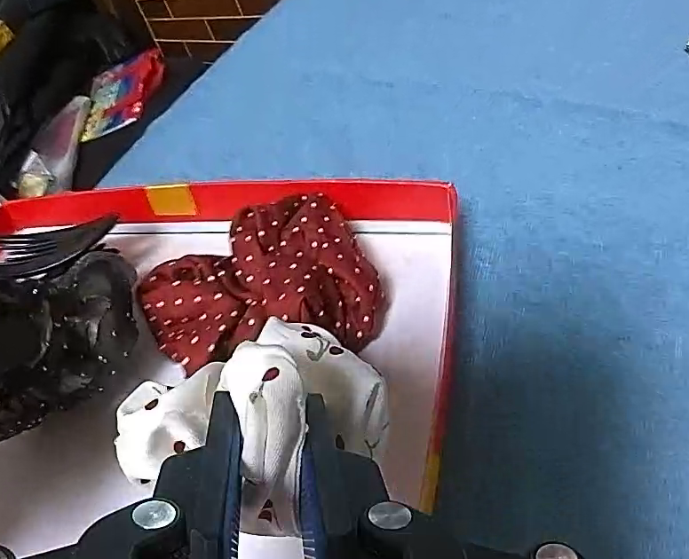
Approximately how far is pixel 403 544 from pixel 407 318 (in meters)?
0.142

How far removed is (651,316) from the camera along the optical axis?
196mm

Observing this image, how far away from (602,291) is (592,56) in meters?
0.199

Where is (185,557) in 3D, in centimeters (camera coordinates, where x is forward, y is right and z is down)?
(7.1, -2.2, 4.2)

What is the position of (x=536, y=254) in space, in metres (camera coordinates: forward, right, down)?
(0.229, 0.085, -0.011)

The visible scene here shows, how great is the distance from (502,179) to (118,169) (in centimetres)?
25.2

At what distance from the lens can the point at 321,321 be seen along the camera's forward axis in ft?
0.609

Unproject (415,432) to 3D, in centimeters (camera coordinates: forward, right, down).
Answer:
(18.1, 2.5, 5.2)

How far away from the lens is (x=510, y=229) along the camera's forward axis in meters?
0.240

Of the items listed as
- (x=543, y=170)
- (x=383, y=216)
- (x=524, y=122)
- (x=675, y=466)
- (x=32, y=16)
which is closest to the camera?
(x=675, y=466)

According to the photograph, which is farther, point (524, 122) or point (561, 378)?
point (524, 122)

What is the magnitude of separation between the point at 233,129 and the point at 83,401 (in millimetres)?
206

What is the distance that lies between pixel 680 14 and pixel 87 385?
0.478 m

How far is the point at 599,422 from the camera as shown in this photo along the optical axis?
175mm

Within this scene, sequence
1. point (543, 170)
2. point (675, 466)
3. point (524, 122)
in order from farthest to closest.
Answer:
point (524, 122) > point (543, 170) > point (675, 466)

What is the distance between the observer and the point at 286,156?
31.1cm

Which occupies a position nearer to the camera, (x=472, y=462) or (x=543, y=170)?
(x=472, y=462)

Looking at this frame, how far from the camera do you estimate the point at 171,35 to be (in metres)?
1.002

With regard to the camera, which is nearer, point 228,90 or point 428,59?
point 428,59

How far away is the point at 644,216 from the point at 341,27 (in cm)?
29.3

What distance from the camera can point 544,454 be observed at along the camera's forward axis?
0.173m

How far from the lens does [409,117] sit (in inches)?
12.28

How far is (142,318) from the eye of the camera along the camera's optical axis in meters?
0.213
